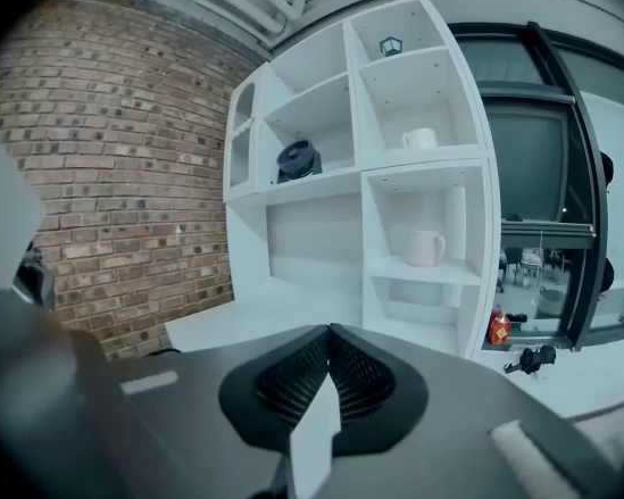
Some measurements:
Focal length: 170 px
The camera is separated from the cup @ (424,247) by 14.7 in.
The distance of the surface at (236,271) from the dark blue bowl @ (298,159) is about 24.9 in.
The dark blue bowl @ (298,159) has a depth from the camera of 21.9 in.
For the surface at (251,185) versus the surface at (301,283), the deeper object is the surface at (301,283).
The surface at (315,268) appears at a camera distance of 34.5 in.
